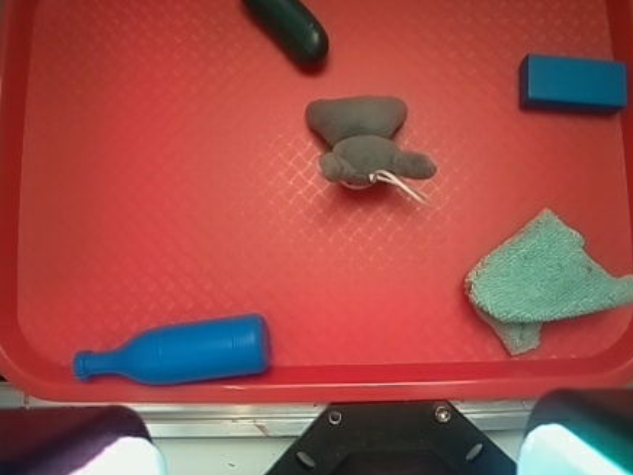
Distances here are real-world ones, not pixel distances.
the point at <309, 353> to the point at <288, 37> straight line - 7.5 in
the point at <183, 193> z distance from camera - 11.7 in
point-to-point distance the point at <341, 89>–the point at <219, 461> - 9.4 in
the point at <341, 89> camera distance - 11.9 in
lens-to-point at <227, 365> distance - 10.4 in
